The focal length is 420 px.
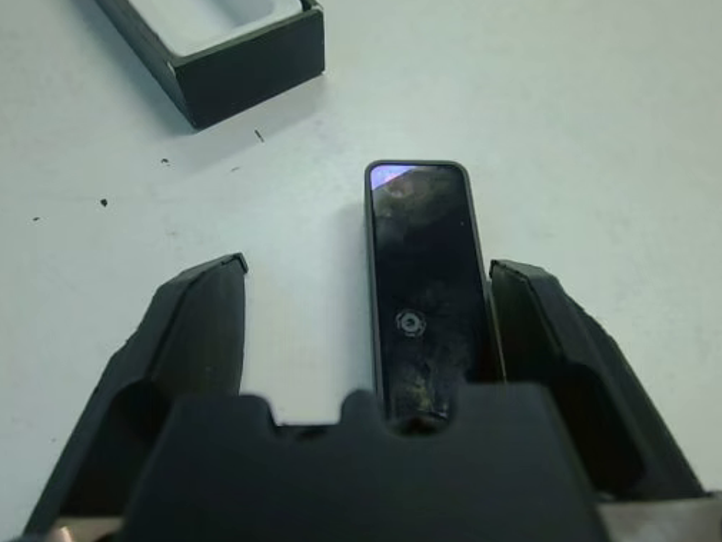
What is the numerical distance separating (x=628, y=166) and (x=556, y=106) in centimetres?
3.1

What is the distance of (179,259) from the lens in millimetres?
114

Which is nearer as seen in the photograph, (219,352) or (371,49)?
(219,352)

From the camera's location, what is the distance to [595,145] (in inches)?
5.42

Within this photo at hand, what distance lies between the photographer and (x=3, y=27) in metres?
0.148

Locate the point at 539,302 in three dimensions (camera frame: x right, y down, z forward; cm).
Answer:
(3.7, 0.7, 8.7)

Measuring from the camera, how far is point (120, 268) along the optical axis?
112 millimetres

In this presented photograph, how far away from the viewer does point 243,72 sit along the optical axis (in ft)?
0.414

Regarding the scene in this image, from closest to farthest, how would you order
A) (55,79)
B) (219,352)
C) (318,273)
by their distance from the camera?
(219,352) → (318,273) → (55,79)

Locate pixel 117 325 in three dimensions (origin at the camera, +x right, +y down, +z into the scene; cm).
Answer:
(-6.0, 1.3, 10.6)

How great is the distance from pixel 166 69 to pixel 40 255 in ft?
0.194

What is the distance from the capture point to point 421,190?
4.47 inches

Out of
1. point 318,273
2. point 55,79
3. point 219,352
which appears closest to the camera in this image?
point 219,352

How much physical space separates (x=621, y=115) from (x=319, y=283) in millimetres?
118

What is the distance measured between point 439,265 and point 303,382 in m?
0.044

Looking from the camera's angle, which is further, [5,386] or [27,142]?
[27,142]

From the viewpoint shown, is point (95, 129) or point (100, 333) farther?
point (95, 129)

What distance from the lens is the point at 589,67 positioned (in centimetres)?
15.3

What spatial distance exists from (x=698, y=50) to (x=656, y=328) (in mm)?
120

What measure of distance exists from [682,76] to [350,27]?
0.121 m

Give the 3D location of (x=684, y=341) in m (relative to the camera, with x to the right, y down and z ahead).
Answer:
(0.087, 0.019, 0.111)

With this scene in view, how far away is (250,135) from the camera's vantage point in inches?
5.22

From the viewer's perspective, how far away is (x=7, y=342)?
10.3 centimetres
